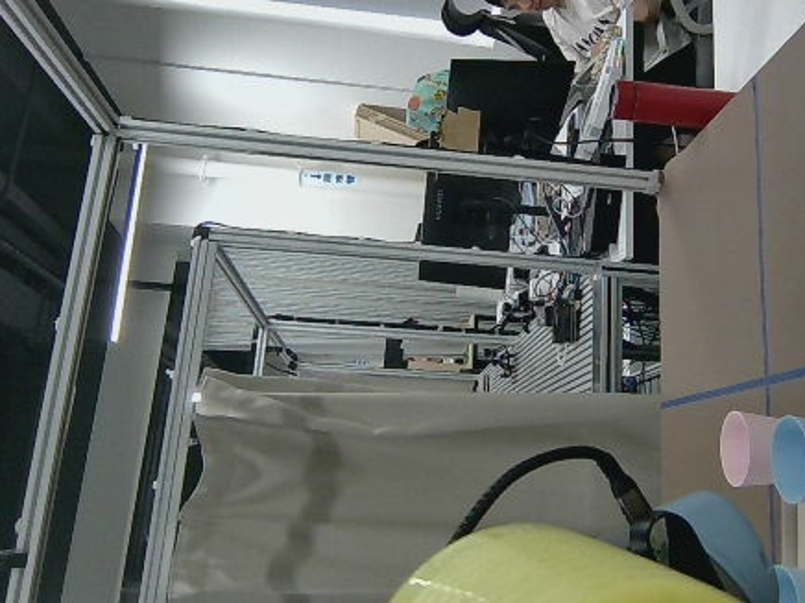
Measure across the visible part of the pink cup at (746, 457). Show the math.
Real span ≈ 7.1 cm
Edge pixels: (744, 484), (750, 413)
Span in the image = √((750 − 744)² + (484 − 413)²) = 71 px
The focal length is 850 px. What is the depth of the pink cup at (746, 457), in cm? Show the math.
Distance = focal length × real span ÷ span in the image = 850 × 7.1 ÷ 71 = 85.0 cm
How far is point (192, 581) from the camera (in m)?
1.746
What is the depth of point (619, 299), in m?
2.051
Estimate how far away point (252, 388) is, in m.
1.875
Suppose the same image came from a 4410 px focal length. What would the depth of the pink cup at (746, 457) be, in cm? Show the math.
Distance = focal length × real span ÷ span in the image = 4410 × 7.1 ÷ 71 = 441.0 cm
